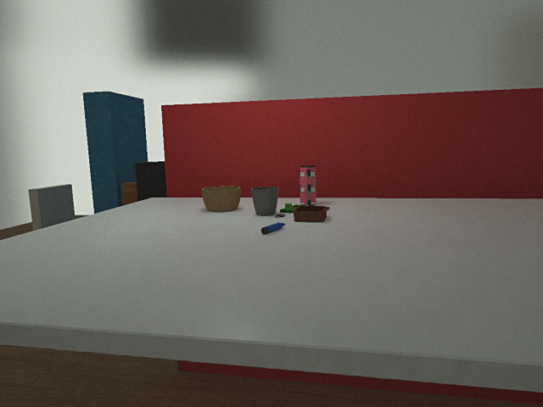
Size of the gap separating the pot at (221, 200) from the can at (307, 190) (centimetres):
20.4
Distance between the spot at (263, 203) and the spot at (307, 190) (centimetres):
22.5
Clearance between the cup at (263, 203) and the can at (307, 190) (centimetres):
14.9
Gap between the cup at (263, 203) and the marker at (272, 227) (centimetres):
16.0
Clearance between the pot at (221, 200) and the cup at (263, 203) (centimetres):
7.1
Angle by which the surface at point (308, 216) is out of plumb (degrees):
1
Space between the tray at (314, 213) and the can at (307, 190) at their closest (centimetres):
17.3
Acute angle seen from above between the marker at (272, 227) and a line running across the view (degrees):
55
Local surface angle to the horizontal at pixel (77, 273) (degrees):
0
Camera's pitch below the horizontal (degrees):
9
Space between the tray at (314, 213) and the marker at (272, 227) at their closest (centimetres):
7.0
